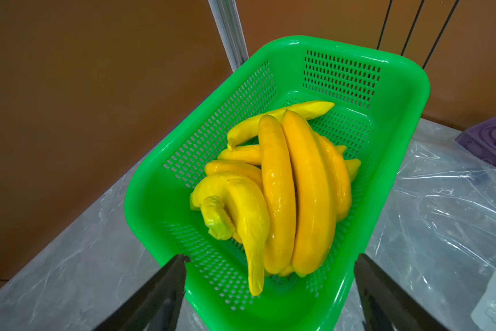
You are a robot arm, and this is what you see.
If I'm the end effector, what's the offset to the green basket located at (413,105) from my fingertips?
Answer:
17.1 centimeters to the right, 3.3 centimeters up and 17.4 centimeters forward from the fingertips.
